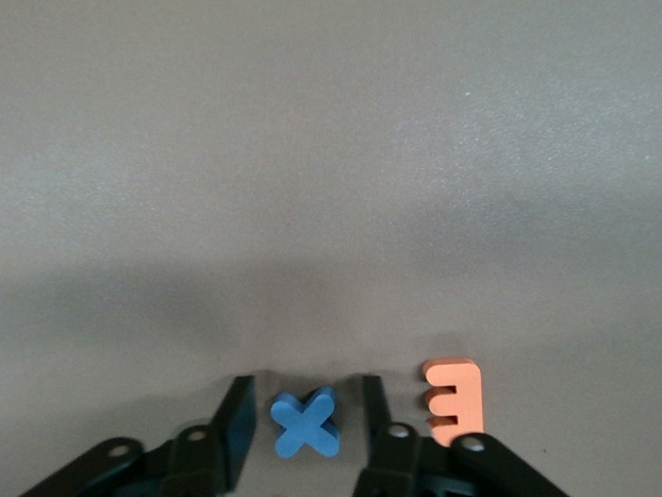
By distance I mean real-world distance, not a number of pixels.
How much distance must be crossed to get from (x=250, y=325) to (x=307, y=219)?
0.05 m

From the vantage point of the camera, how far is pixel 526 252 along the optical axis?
15.5 cm

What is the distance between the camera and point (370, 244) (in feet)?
0.51

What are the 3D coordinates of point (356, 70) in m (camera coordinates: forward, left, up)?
(0.153, -0.009, 0.066)

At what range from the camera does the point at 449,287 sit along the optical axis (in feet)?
0.51

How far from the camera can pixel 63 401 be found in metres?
0.17

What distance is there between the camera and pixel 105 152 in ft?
0.52

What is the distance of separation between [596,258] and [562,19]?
0.09m

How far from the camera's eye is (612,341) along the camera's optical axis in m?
0.16

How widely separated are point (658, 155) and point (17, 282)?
251 mm

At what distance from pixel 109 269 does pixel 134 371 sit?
42mm

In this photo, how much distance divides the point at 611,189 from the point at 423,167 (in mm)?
72

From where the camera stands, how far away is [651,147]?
152mm

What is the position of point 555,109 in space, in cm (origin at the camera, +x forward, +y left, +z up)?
(15.2, -8.4, 5.2)

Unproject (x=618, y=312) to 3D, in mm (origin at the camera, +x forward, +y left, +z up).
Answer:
(156, -110, -25)

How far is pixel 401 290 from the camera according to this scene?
0.16 m

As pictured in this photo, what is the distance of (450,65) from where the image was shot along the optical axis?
0.498 feet

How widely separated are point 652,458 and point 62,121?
26.4 cm
